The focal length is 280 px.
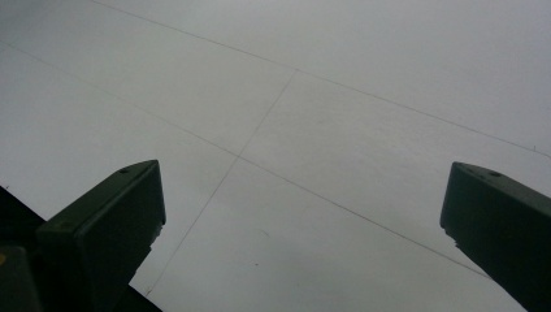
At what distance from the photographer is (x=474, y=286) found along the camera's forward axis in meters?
0.158

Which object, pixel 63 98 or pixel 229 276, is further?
pixel 63 98

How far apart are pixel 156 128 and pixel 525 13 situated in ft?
1.063

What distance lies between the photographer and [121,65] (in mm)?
270

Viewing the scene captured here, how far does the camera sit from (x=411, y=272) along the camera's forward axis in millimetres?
165

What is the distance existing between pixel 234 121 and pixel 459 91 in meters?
0.174

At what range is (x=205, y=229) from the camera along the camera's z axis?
0.623ft

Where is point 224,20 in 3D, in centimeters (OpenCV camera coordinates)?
(-5.1, -13.6, 28.2)

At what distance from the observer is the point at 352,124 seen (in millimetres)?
212

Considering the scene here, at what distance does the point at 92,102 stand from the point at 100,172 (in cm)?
7.6

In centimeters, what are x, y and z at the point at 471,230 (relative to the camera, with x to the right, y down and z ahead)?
(5.7, 2.2, 8.2)

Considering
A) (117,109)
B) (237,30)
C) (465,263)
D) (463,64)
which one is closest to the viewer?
(465,263)

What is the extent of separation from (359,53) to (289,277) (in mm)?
187

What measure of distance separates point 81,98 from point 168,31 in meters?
0.104

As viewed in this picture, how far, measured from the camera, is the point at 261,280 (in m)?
0.172

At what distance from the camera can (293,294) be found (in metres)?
0.167

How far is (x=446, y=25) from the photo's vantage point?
9.58 inches

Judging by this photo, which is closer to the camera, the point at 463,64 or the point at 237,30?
the point at 463,64

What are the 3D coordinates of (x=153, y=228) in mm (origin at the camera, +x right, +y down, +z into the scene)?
(-37, 22, 85)

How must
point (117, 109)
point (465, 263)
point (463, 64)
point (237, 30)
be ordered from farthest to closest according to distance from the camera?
point (237, 30) > point (117, 109) > point (463, 64) > point (465, 263)

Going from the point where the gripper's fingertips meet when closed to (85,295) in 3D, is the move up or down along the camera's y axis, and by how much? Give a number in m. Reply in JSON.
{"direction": "down", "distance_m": 0.022}

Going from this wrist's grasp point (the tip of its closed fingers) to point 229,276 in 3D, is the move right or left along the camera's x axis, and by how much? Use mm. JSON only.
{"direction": "left", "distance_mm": 37}

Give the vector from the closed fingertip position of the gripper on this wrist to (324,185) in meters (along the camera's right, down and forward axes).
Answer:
(0.025, 0.014, 0.082)

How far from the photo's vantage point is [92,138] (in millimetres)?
235

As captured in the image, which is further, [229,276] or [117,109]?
[117,109]

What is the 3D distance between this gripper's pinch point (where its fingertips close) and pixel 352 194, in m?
0.090

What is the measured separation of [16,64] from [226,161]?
26.2cm
